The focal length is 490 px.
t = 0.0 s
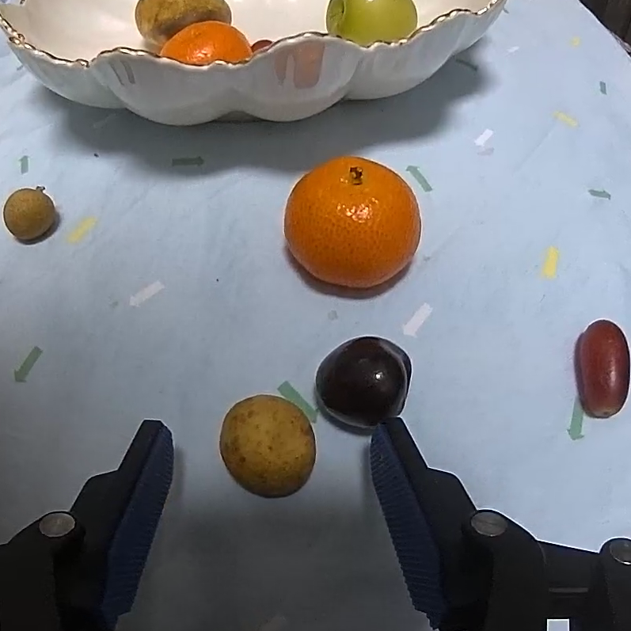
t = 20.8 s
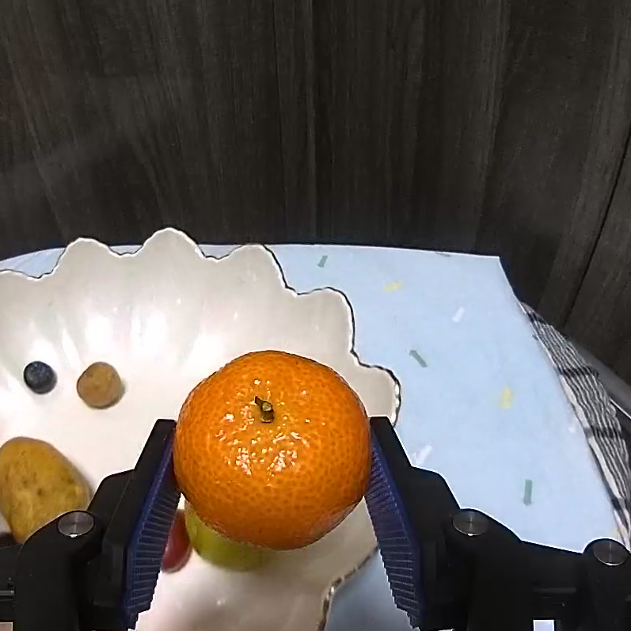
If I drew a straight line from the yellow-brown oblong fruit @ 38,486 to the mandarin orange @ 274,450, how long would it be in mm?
172
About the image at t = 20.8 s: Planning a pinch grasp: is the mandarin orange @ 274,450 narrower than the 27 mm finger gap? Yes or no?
No.
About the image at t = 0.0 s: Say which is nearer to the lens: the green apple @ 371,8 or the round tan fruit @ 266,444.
round tan fruit
